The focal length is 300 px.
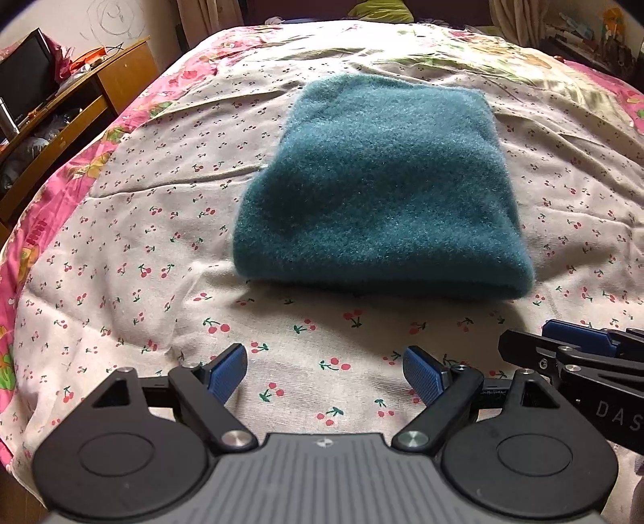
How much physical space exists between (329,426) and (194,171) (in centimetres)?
32.8

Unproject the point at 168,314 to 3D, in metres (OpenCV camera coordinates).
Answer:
(-0.126, 0.028, 0.218)

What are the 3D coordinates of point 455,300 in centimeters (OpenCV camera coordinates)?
(9.5, 1.4, 20.3)

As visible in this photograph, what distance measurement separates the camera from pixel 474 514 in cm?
3.6

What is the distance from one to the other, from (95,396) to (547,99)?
0.727m

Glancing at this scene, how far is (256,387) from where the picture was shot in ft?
0.507

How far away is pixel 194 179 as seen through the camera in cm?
32.6

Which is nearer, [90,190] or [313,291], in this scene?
[313,291]

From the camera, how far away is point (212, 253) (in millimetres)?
259

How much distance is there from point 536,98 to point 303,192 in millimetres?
555

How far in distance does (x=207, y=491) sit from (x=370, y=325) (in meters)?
0.165

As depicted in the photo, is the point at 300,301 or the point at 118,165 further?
the point at 118,165

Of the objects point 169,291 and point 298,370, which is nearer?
point 298,370

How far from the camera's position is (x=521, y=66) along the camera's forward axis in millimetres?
491

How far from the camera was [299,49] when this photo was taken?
0.530 meters

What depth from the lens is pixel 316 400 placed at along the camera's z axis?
150mm

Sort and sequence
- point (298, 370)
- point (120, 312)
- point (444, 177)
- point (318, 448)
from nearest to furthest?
1. point (318, 448)
2. point (298, 370)
3. point (444, 177)
4. point (120, 312)

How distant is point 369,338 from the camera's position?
19.2 centimetres

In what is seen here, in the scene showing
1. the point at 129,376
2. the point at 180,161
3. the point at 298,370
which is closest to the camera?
the point at 129,376

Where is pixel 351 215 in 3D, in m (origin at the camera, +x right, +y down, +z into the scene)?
(0.019, -0.045, 0.205)

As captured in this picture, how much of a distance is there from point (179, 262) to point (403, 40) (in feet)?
2.763

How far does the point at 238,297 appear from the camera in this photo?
21.2 centimetres

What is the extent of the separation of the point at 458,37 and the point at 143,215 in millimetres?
995
